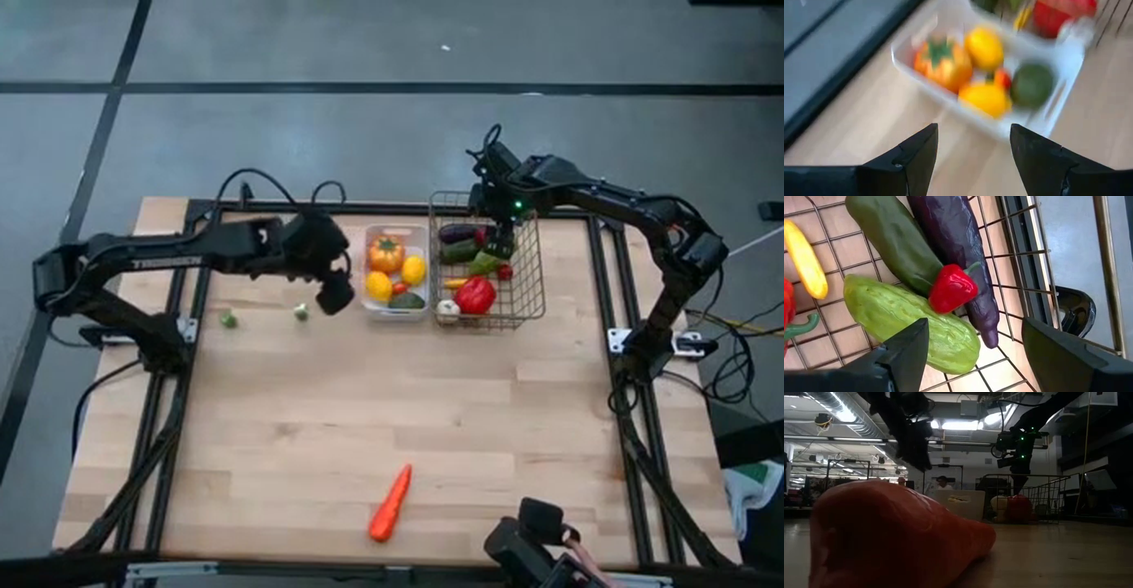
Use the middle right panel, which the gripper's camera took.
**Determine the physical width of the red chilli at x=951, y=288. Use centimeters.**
Roughly 3.6 cm.

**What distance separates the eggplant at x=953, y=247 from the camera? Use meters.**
About 0.157 m.

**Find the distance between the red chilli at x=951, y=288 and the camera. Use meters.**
About 0.141 m from the camera.

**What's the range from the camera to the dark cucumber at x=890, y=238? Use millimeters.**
149 mm.

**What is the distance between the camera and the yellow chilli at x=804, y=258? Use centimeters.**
About 15.6 cm from the camera.

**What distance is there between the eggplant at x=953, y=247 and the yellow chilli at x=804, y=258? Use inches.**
It's about 4.6 in.

